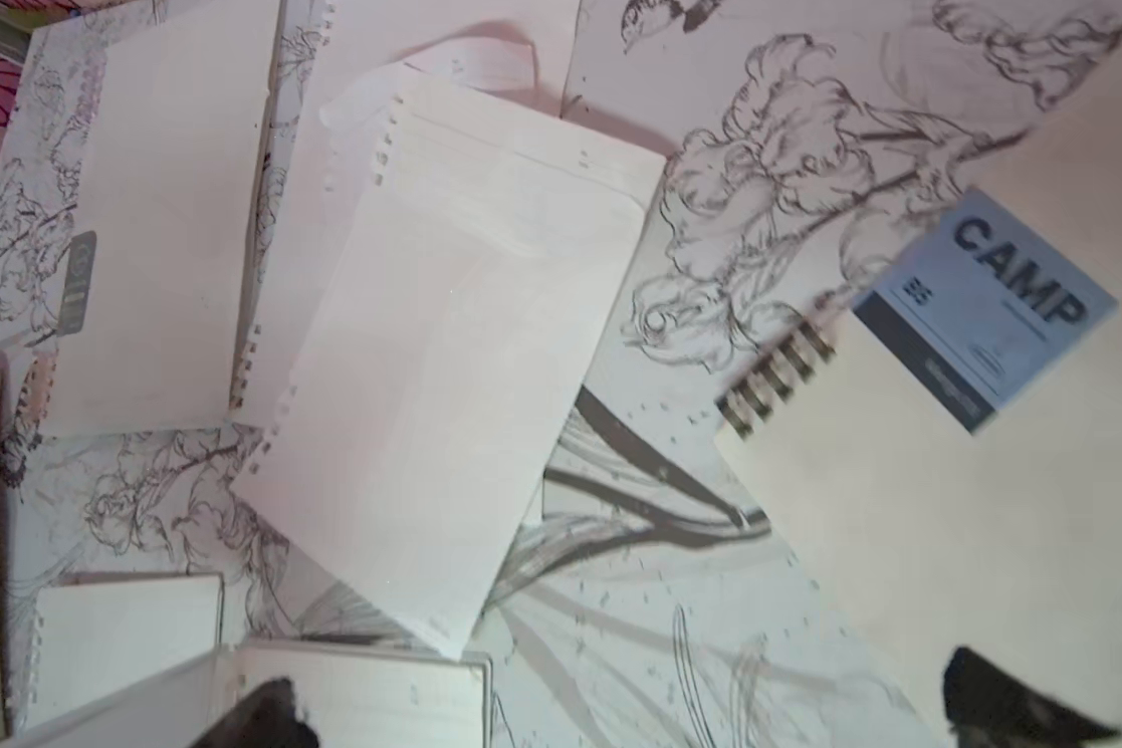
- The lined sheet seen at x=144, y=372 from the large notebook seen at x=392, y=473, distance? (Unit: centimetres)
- 19.6 cm
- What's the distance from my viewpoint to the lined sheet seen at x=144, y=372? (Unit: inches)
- 15.6 in
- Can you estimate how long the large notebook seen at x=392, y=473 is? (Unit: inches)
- 8.6 in
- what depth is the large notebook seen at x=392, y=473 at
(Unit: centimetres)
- 31.3 cm
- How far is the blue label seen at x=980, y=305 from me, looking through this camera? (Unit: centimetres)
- 22.0 cm
